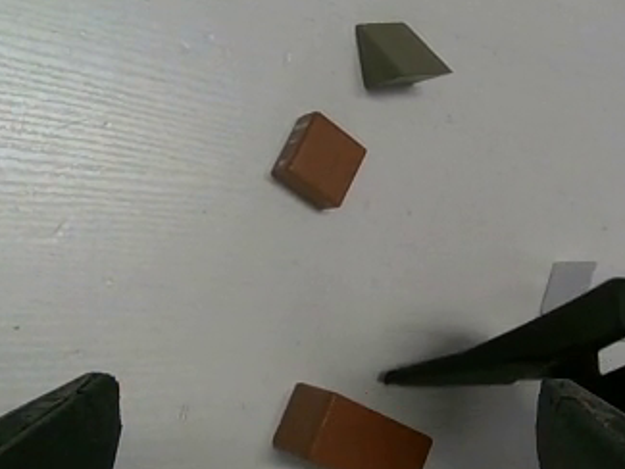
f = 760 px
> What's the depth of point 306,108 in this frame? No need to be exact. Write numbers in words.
Thirteen inches
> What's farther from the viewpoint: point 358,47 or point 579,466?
Point 358,47
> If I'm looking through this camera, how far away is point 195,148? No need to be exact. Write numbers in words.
Twelve inches
